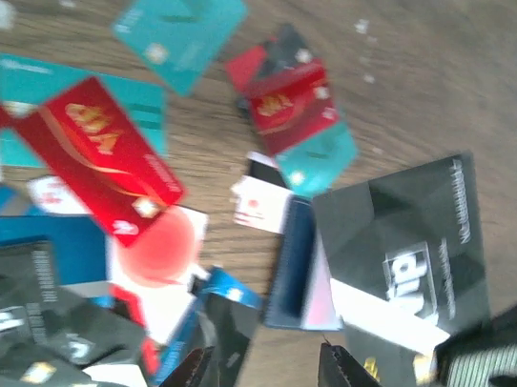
[INFO] the red credit card located at <79, 132> left or right of hand: left
[INFO] fingertip proximity winner the black card located at <402, 233> vs the teal card located at <27, 83>: the black card
[INFO] the red credit card located at <79, 132> depth along approach from the gripper tips: 13.3 centimetres
